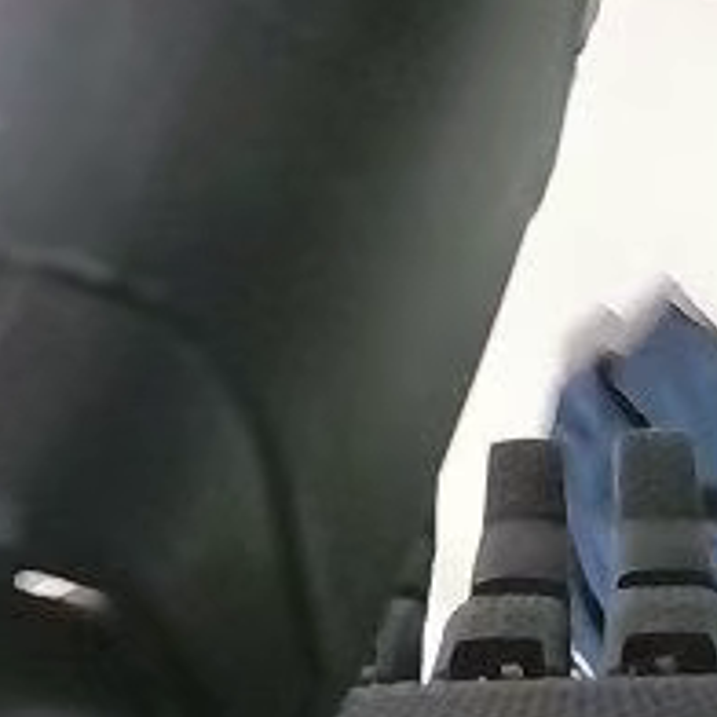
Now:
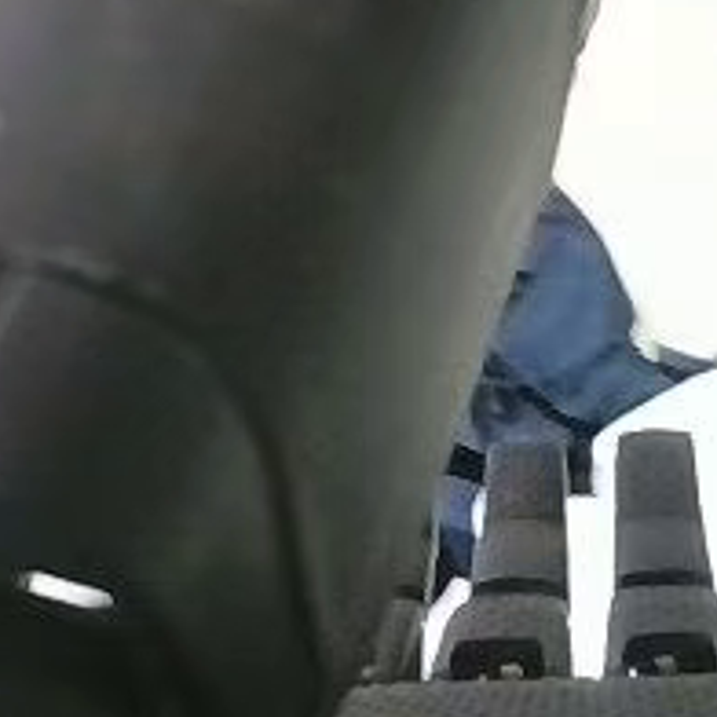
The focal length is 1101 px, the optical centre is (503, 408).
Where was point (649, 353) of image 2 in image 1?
out of view
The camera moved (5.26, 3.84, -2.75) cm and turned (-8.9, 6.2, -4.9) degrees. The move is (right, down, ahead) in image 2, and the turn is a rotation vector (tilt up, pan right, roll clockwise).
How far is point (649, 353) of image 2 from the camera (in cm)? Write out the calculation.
In image 1: out of view, so can't triangulate
Depth by eye ≈ 47.1 cm
